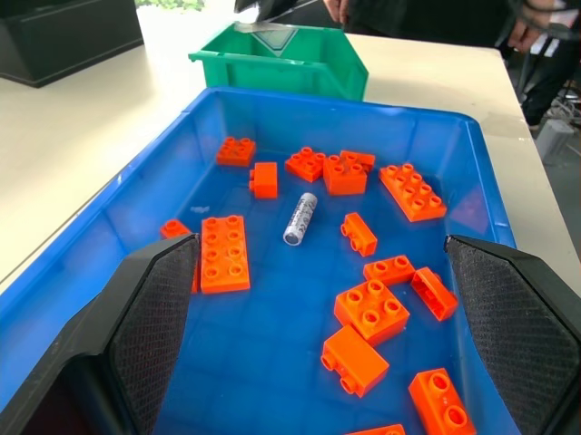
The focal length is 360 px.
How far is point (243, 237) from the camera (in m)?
0.244
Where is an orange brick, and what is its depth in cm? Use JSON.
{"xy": [442, 412], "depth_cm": 15.9}
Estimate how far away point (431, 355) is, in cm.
19.6
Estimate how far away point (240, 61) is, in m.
0.326
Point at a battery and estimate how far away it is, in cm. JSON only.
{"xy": [301, 217], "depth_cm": 25.8}
